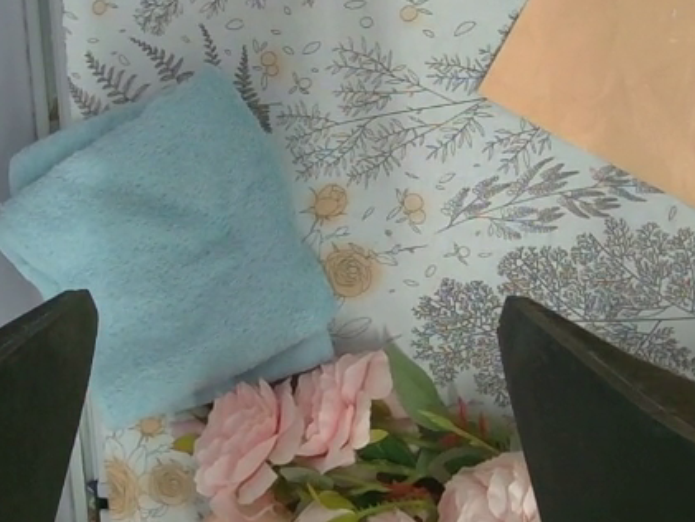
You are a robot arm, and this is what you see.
Operator: Say the depth of the point at (524, 99). Answer in mm.
Robot: 356 millimetres
Operator: Which is nearest the camera out of the point at (256, 486) and the point at (101, 75)?
Robot: the point at (256, 486)
Operator: Straight-line distance, the point at (106, 398) to the point at (494, 453)? Answer in mm.
Robot: 204 millimetres
Operator: what depth is the point at (494, 453) at
Answer in mm.
Robot: 365 millimetres
